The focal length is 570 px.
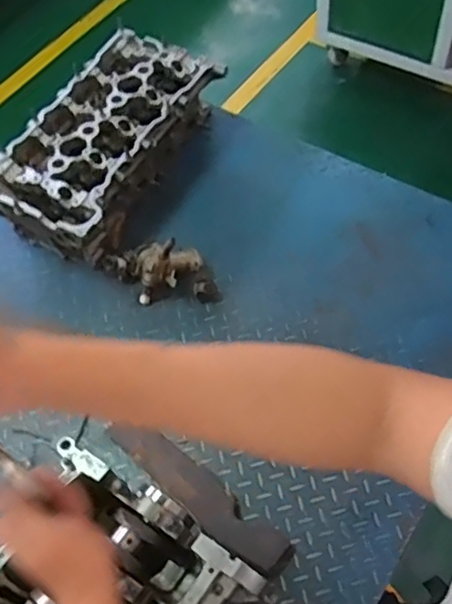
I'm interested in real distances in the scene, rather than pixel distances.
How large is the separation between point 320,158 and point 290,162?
6.8 centimetres

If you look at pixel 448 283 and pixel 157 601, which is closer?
pixel 157 601

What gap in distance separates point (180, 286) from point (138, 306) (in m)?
0.088

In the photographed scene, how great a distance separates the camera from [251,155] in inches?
49.21

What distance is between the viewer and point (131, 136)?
3.887ft

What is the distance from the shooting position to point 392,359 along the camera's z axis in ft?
3.261

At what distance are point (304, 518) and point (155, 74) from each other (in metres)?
0.947

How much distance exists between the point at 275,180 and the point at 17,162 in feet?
1.650

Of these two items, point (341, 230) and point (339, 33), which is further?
point (339, 33)

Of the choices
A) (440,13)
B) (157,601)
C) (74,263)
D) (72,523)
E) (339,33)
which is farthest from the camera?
(339,33)

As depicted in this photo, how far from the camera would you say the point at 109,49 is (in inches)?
51.72

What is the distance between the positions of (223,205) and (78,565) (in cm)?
92.9

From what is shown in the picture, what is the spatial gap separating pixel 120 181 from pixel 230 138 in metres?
0.298

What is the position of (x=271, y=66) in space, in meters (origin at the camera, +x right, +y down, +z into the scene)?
(0.203, -0.961, 2.540)

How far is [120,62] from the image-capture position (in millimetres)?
1309

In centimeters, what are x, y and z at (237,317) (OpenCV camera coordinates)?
(2.5, 3.5, 107.5)

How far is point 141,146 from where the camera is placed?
3.825ft

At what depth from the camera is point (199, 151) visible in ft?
4.296

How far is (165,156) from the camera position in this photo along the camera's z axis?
127.8 cm

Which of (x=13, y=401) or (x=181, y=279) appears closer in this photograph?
(x=13, y=401)

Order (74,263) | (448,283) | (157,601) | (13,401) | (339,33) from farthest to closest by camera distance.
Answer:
(339,33), (74,263), (448,283), (157,601), (13,401)

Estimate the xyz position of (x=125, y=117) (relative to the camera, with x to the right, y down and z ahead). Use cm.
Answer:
(-19.2, -35.0, 119.9)

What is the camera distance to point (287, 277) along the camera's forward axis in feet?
3.617
